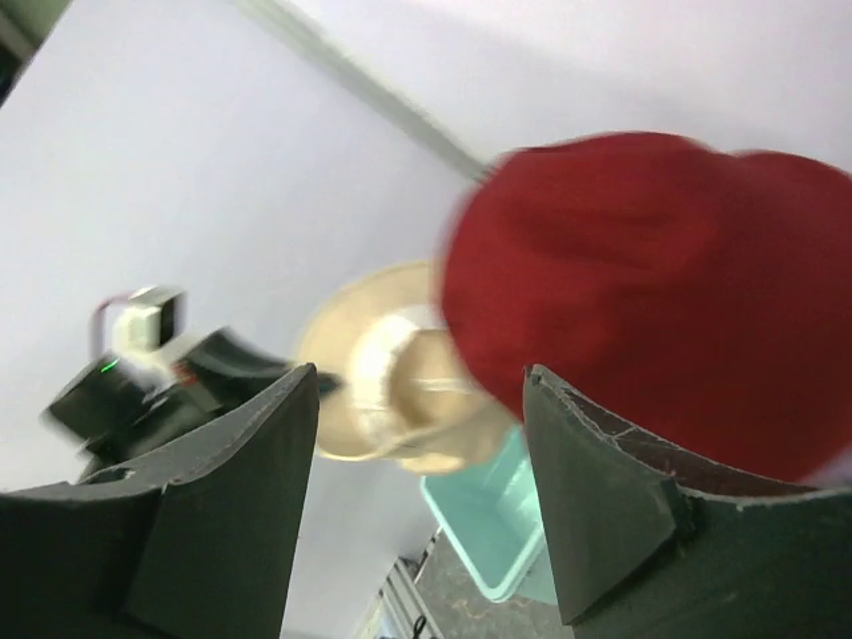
### For a loop over y counting up from 0 in top-left-origin pixel coordinates, which is reached first, the cream-beige hat near (409, 405) or the dark red hat near (670, 272)?
the dark red hat

### A speaker who always confuses left and right asks for 'the left one' of the cream-beige hat near (409, 405) and the dark red hat near (670, 272) in this picture. Which do they actually want, the cream-beige hat near (409, 405) or the dark red hat near (670, 272)?
the dark red hat

### If this photo were turned upside down, would the cream-beige hat near (409, 405) show up to the left or right of the dark red hat near (670, 272)?
right

### Making a collage where they overlap and the real depth order is kept, which of the dark red hat near (670, 272) or the cream-beige hat near (409, 405) goes in front?
the dark red hat

### If depth keying removed only the more distant of the dark red hat near (670, 272) and the cream-beige hat near (409, 405), would the cream-beige hat near (409, 405) disappear from the picture?
yes

